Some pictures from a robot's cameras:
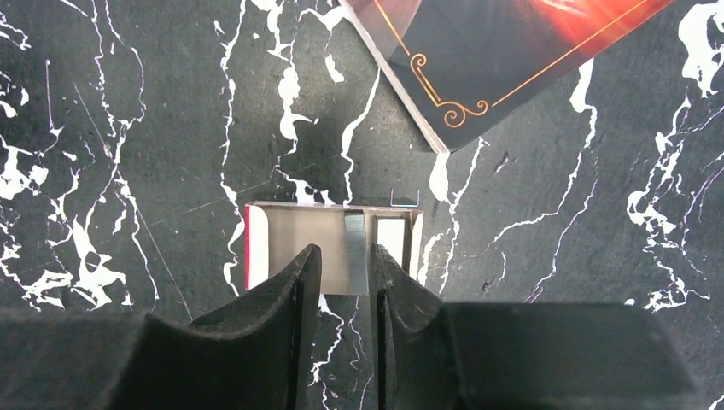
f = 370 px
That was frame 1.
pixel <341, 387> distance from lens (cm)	18.6
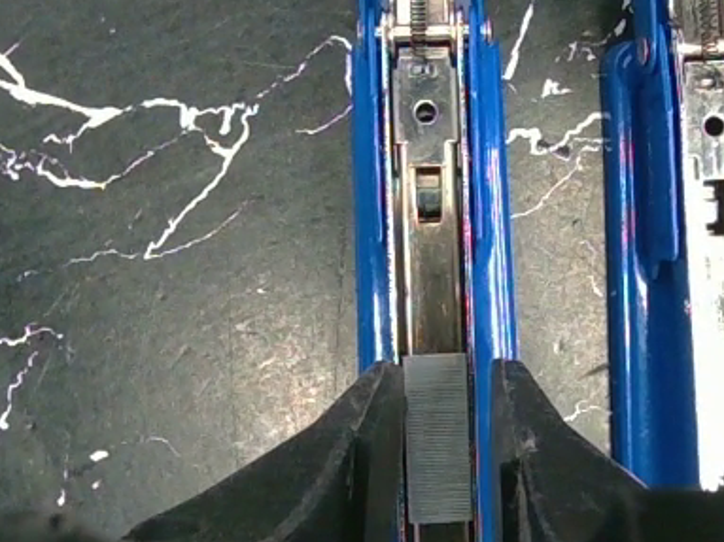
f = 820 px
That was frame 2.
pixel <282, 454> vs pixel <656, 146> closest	pixel <282, 454>
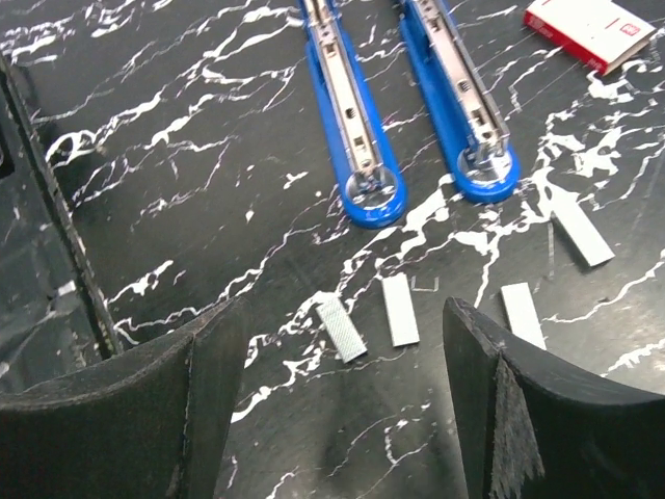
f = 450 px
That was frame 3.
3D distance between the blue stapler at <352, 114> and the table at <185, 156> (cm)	11.9
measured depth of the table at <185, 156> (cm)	30.4
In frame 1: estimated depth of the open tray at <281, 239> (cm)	16.3
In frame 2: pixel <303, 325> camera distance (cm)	18.7
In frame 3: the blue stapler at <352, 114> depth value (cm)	25.6
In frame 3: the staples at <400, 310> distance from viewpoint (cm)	22.2
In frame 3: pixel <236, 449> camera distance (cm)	21.8
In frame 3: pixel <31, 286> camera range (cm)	28.8
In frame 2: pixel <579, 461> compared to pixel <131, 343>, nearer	pixel <579, 461>
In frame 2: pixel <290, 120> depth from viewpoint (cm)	18.6
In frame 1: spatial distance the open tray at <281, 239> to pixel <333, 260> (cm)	2.5
